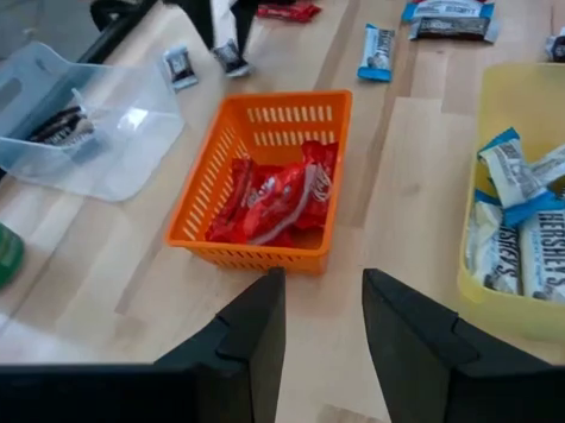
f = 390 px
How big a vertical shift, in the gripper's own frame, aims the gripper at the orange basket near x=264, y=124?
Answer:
Up: 0.6 inches
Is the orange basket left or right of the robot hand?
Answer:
Left
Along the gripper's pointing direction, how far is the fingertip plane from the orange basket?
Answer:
About 10.1 inches
